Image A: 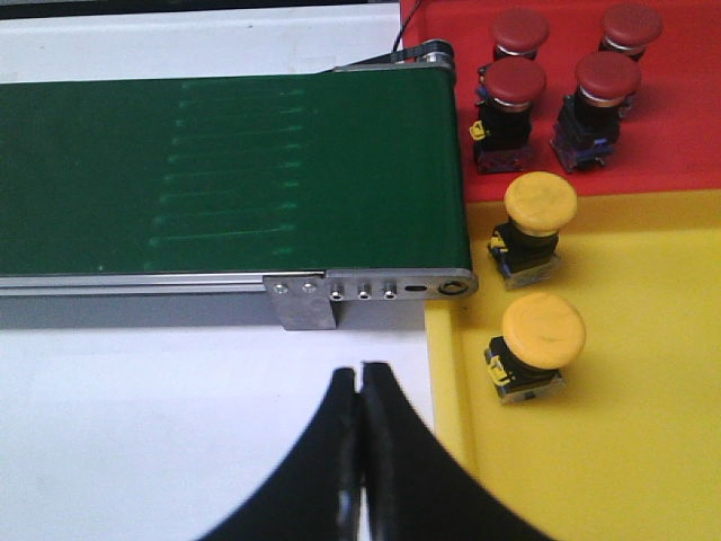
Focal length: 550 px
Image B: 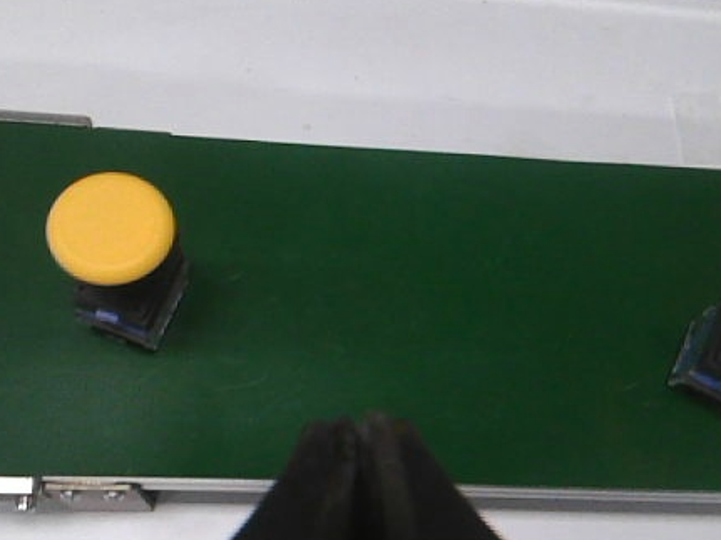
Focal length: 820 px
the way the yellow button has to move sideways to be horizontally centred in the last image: right.
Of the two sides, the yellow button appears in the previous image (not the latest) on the right.
